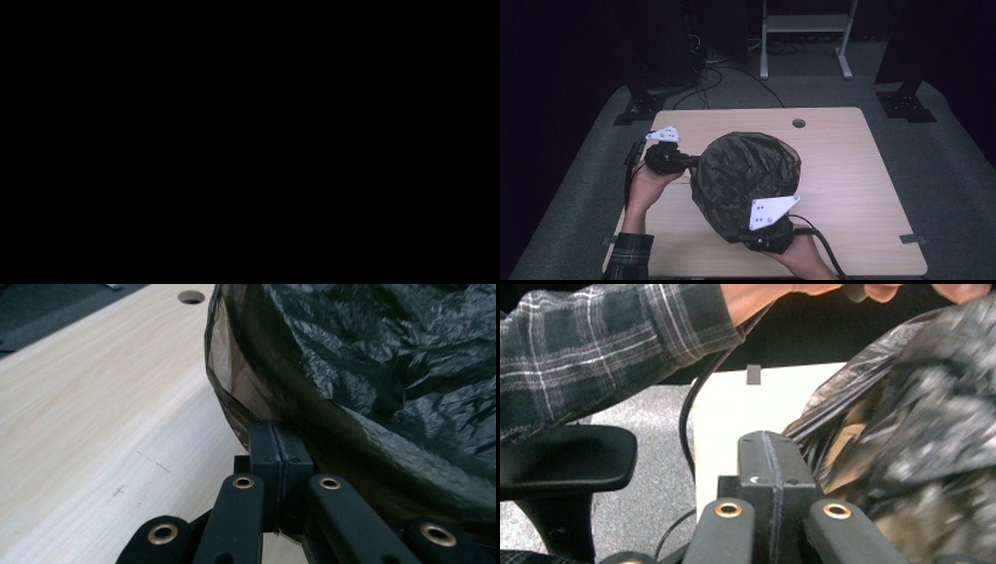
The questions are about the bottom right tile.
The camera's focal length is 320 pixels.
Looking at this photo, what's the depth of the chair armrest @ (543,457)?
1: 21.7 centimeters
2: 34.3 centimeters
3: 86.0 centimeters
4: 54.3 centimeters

2

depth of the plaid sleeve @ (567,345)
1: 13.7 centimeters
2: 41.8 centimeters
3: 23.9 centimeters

3

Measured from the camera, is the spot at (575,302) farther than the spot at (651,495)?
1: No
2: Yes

1

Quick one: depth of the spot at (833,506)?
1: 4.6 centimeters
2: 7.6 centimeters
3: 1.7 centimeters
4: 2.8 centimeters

2

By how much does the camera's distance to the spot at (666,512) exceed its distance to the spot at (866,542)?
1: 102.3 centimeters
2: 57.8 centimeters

1

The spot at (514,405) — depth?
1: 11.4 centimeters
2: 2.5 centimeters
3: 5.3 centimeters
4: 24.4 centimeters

4

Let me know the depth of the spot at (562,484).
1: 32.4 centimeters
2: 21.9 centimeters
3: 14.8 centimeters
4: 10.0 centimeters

1

